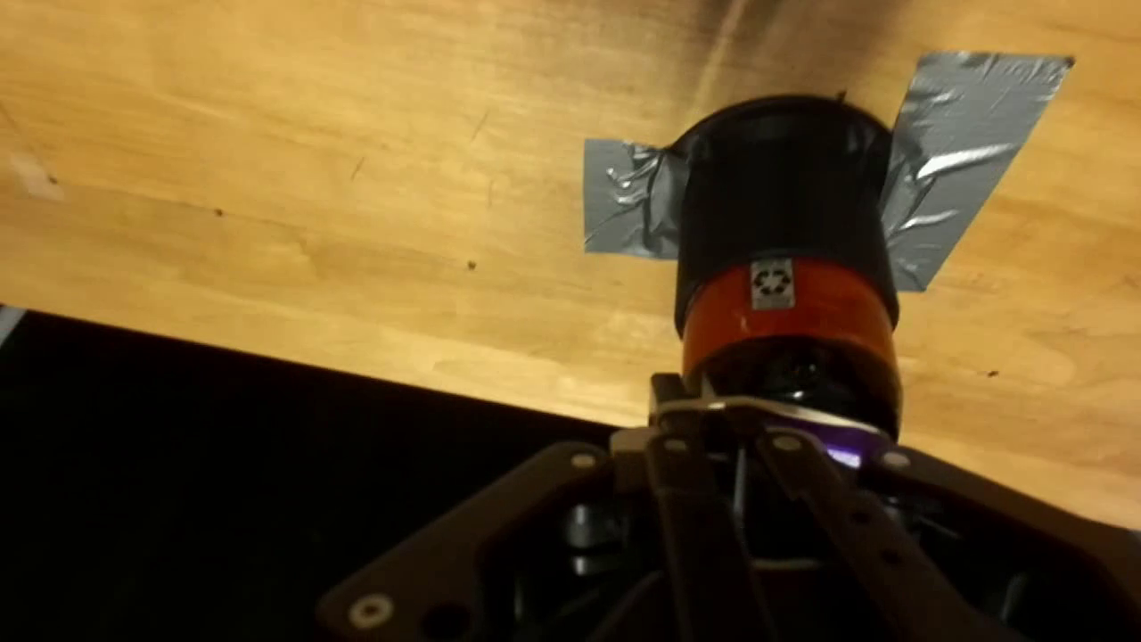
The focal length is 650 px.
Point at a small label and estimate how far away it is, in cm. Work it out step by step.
Location: (771, 283)
Endpoints: (750, 286), (794, 283)
Size in the image = sqrt((794 - 750)^2 + (286 - 283)^2) = 44 px
Physical size ≈ 1.4 cm
Depth = focal length * physical size / size in the image = 650 * 1.4 / 44 = 20.7 cm
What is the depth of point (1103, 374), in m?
0.361
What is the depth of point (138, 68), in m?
0.279
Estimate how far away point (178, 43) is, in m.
0.266
